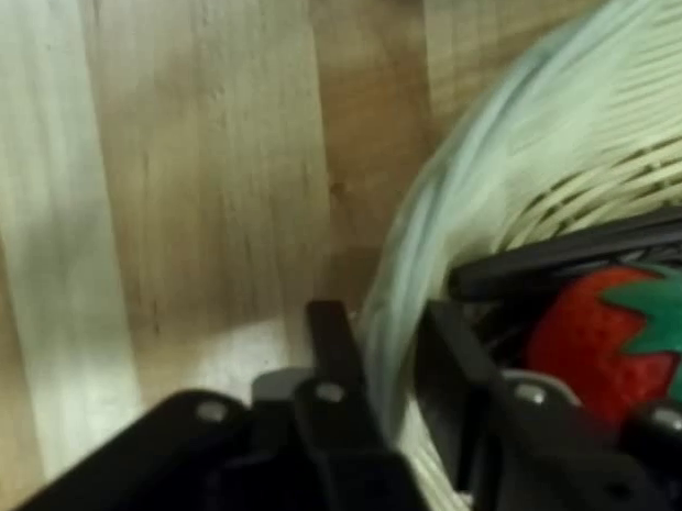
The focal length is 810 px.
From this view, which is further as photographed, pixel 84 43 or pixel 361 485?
pixel 84 43

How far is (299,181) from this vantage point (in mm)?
197

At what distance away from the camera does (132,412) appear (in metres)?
0.20

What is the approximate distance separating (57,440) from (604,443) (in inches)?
5.37

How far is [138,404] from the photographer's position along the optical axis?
202mm

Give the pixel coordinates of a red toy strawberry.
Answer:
[590,336]

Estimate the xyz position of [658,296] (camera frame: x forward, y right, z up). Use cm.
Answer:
(16.7, 6.2, -0.8)

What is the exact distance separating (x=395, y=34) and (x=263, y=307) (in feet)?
0.24

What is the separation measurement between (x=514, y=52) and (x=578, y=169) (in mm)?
33

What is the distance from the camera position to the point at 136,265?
194 millimetres

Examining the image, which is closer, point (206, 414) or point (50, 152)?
point (206, 414)

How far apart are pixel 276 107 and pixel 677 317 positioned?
0.318ft

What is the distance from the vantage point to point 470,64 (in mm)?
199

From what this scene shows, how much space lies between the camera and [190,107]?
0.619 feet

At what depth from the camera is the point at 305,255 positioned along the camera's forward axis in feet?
0.66

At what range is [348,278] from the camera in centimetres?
20.5

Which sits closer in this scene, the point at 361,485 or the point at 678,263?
the point at 361,485

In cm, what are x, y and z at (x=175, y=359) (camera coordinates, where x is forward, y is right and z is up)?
(20.1, -4.2, -2.7)
